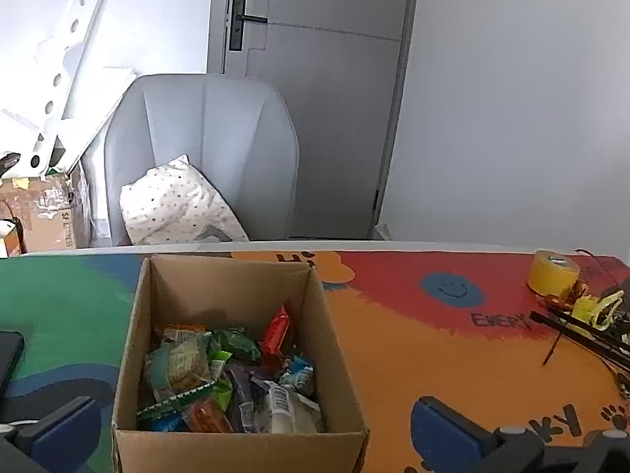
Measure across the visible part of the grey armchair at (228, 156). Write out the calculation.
Real span ≈ 45.5 cm
Opposite edges: (104, 161), (297, 154)
Apparent span = √((297 - 104)² + (161 - 154)²) = 193 px
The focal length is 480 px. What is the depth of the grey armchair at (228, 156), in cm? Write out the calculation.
Depth = focal length · real span / apparent span = 480 · 45.5 / 193 = 113.2 cm
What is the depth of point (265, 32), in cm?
176.5
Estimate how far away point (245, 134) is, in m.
1.13
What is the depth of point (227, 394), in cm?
36.3
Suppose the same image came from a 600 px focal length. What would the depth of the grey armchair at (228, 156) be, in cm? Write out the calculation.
Depth = focal length · real span / apparent span = 600 · 45.5 / 193 = 141.5 cm
